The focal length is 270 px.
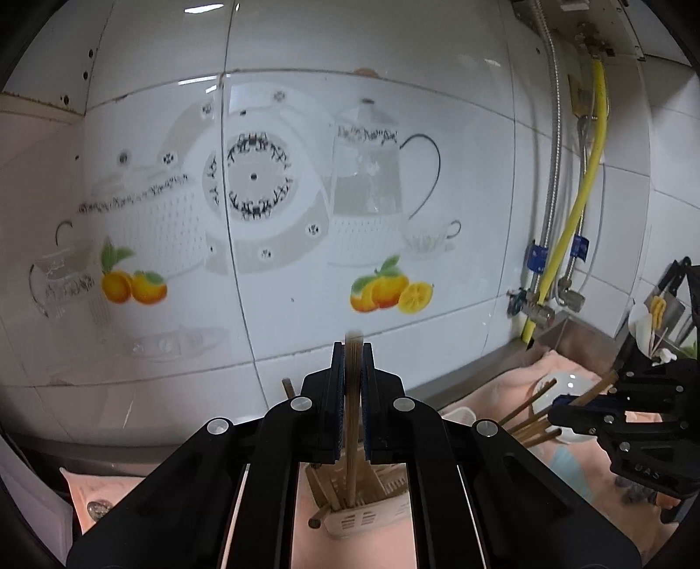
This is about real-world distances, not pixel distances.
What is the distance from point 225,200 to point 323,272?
0.333 feet

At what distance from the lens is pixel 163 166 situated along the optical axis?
5.78 inches

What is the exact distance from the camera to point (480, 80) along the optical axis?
0.707 feet

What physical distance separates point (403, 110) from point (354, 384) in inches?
8.74

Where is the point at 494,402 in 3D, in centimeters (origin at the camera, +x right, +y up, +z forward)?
(25.9, -21.8, 41.0)

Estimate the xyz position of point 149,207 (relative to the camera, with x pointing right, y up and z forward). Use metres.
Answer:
(-0.151, 0.056, 0.153)

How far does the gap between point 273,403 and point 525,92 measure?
1.684 feet

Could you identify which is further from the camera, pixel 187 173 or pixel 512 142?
pixel 512 142

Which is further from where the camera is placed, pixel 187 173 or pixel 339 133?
pixel 339 133

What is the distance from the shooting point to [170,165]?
0.149 meters

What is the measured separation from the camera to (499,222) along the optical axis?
30.0 centimetres

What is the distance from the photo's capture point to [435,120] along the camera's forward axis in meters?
0.216

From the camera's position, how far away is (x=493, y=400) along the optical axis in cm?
40.8

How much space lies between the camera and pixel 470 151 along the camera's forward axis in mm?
245

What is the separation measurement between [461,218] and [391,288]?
11.0 centimetres

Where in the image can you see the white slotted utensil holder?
(362, 518)

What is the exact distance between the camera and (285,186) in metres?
0.191

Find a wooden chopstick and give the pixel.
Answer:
(350,437)

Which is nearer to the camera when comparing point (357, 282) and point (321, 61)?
point (321, 61)
